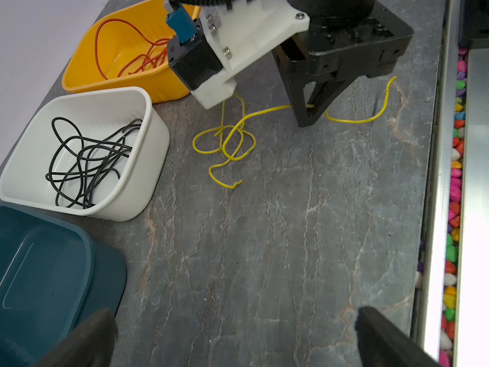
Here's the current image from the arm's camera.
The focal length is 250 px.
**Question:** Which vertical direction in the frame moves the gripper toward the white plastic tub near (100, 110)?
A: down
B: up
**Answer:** B

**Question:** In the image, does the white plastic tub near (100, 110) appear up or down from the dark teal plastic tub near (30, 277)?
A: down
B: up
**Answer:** B

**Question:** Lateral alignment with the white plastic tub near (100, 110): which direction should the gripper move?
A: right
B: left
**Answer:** B

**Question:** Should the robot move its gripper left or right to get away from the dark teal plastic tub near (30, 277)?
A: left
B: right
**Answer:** B

